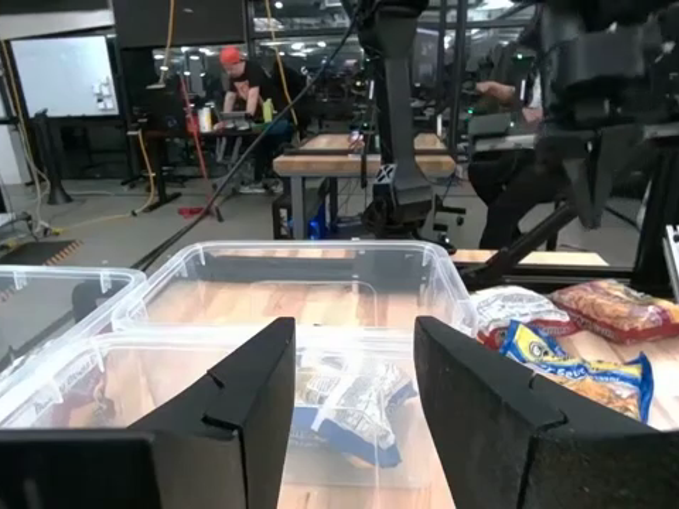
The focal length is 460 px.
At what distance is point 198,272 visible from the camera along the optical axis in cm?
45.2

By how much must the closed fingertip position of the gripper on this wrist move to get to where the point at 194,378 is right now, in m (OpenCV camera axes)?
(-0.100, 0.063, 0.189)

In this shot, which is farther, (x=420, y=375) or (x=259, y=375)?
(x=420, y=375)

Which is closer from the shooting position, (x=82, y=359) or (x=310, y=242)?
(x=82, y=359)

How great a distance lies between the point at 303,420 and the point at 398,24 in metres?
0.51

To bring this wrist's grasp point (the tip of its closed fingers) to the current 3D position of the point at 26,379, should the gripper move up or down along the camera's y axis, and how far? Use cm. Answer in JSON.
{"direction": "down", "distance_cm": 5.0}

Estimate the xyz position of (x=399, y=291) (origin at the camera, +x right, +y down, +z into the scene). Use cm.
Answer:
(5.9, 3.8, 46.4)

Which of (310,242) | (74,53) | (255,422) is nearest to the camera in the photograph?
(255,422)

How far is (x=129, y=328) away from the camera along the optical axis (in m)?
0.30

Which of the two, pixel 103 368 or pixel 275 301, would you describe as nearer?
pixel 103 368

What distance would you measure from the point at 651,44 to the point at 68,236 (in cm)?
386.1

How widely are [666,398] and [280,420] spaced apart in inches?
21.58

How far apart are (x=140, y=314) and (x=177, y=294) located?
71 millimetres

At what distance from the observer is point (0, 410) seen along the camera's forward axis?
221 millimetres

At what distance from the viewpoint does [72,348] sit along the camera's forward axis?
0.903ft

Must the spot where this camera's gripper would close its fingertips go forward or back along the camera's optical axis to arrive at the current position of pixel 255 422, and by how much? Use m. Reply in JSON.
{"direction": "back", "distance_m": 0.046}

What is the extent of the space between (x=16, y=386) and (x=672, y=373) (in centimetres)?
62.6

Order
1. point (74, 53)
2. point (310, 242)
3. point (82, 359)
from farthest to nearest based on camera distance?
point (74, 53)
point (310, 242)
point (82, 359)

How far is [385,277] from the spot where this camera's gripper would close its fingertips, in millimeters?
355

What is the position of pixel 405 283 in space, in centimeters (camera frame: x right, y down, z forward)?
(6.5, 2.9, 46.1)

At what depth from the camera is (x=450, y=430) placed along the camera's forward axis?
0.09 metres

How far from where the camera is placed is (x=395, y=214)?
0.65 meters

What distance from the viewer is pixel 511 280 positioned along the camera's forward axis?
0.73 m

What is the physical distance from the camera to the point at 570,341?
580mm

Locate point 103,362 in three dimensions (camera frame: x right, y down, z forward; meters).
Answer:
(-0.152, 0.070, 0.284)

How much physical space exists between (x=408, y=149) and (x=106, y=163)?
16.234ft

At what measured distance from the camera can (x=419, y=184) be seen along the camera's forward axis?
662 millimetres
